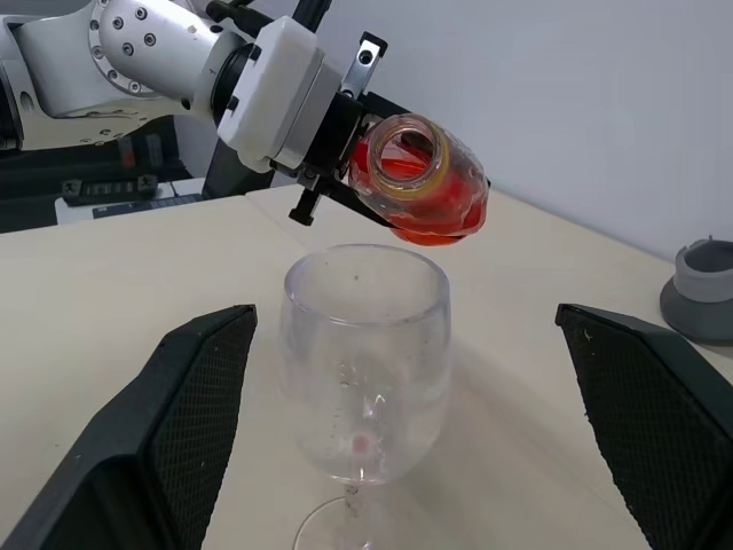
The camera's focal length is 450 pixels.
[request] Which is further into the scene, pixel <446, 500> or the bottle located at <418, 181>?
[reply] Pixel <446, 500> is more distant.
[request] What's the z-distance of pixel <404, 490> from the camera (inches)? No need to be exact.
[reply] 11 in, roughly.
[request] How far from the bottle located at <418, 181> is pixel <460, 533> (inches)? No need to be exact.
[reply] They're about 8 in apart.
[request] Not the pixel distance, the real one: how far is pixel <52, 96> from pixel <101, 211> (inches)? No need to be exact.
[reply] 32 in
[request] Estimate the distance from the camera to pixel <625, 342>. Report lengths in inches. No need to be exact.
[reply] Estimated at 3 in.
[request] Guess how far pixel <199, 34> is from the lens. Report lengths in inches. No need to be exact.
[reply] Approximately 8 in.
[request] Could you estimate how far pixel <101, 211> is from the camera (inches)? No need to be exact.
[reply] 37 in from the camera.
[request] Where along the depth axis is pixel <52, 96>, counting from the camera (inches)? No need to be exact.
[reply] Its depth is about 9 in.
